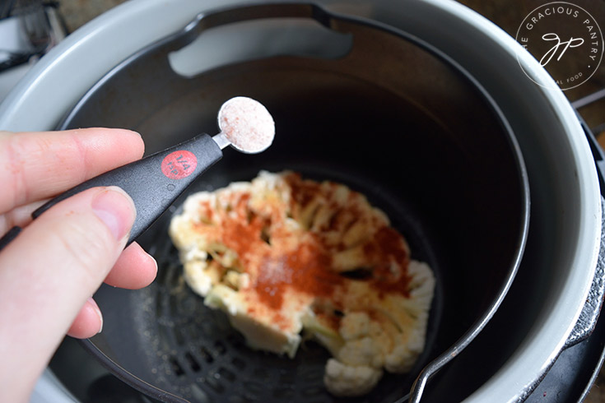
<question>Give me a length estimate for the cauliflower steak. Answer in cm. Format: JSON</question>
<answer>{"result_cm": 15}</answer>
